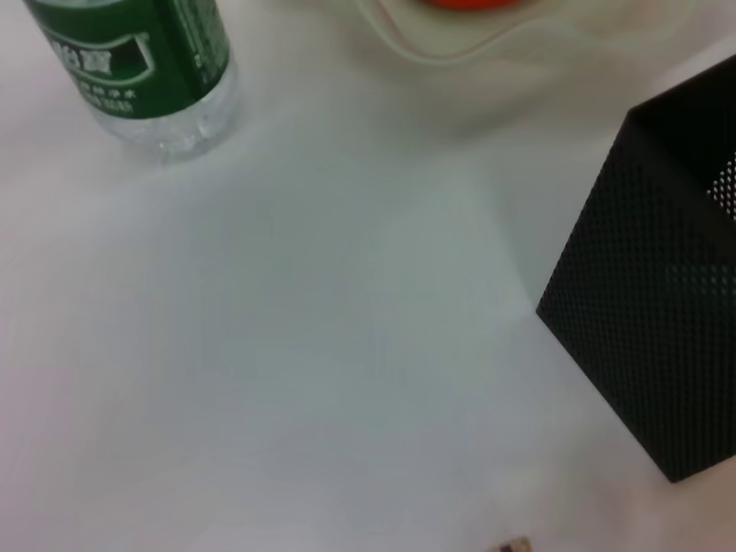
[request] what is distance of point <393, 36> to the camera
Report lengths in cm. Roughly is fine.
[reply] It's 30 cm away.
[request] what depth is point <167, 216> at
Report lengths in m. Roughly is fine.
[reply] 0.27 m.
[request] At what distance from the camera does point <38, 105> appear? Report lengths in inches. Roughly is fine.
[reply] Approximately 12 in.
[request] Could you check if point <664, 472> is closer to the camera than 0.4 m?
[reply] yep
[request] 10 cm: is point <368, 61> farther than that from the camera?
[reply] yep
